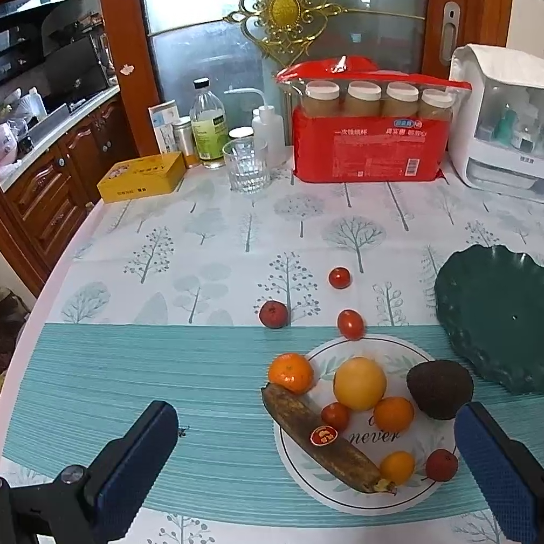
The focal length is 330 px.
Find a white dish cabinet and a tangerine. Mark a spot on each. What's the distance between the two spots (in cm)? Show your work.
White dish cabinet: pixel (517, 126), depth ≈ 46.8 cm
Tangerine: pixel (291, 372), depth ≈ 32.7 cm
Offset across the image ≈ 57.8 cm
Depth offset = 46.8 - 32.7 = 14.1 cm
Straight-line distance = √(offset across the image² + depth offset²) = √(57.8² + 14.1²) = 59.5 cm
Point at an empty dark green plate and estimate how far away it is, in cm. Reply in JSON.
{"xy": [511, 318], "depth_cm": 38.8}
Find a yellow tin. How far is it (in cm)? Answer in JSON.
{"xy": [142, 177], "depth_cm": 56.3}
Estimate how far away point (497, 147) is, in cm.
48.7
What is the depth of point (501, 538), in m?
0.237
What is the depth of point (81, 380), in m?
0.351
